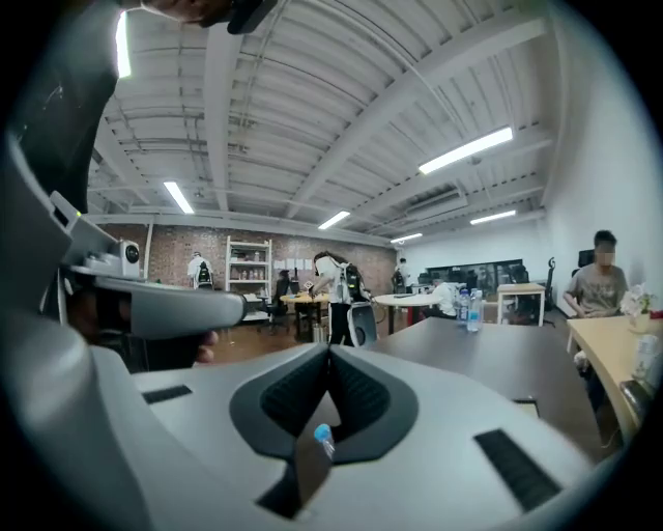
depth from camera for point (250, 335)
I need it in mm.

Around 2763 mm.

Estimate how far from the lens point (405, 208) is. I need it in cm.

Depth: 417.7 cm.

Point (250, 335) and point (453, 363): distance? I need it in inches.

roughly 130.3 in

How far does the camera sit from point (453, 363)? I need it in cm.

Its depth is about 41.8 cm.

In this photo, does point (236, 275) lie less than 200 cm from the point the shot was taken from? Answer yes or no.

No.

